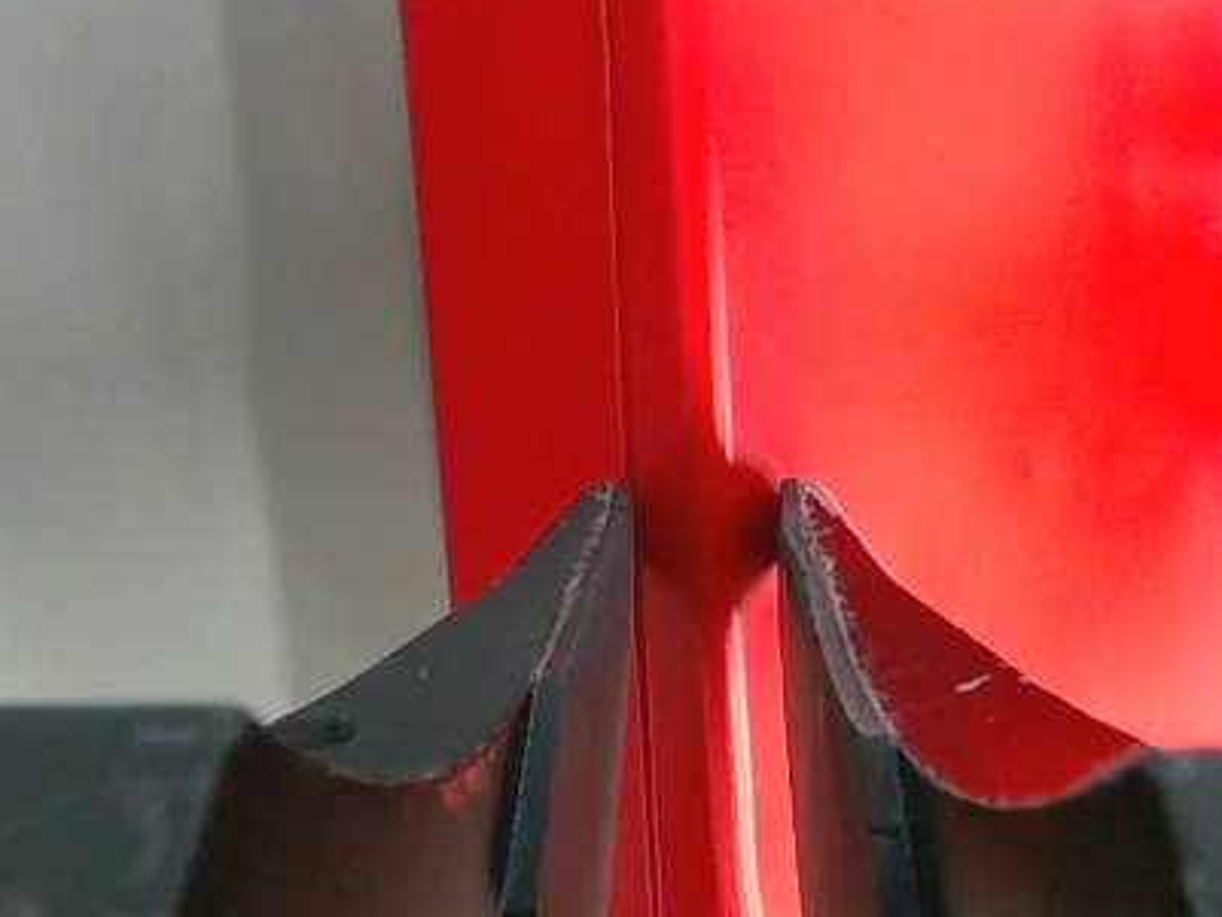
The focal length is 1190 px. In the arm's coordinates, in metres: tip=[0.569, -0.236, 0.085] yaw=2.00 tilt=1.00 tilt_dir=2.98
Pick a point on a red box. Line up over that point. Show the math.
Red box: pixel (870, 129)
Where the gripper would land: (699, 511)
Offset right in the picture ~ 0.027 m
Offset up in the picture ~ 0.048 m
Picture right, in the arm's axes = (cos(yaw), sin(yaw)) = (cos(2.00), sin(2.00)) = (-0.416, 0.909)
Picture up, in the arm's axes = (-sin(yaw), cos(yaw)) = (-0.909, -0.416)
Move = offset right * picture right + offset up * picture up = 0.027 * (-0.416, 0.909) + 0.048 * (-0.909, -0.416) = (-0.055, 0.005) m
Target = tip + move = (0.569, -0.236) + (-0.055, 0.005) = (0.514, -0.231) m
Distance to move = sqrt((-0.055)**2 + 0.005**2) = 0.055 m
Lined up to begin with (within 0.02 m)? 0.055 >= 0.02, so no
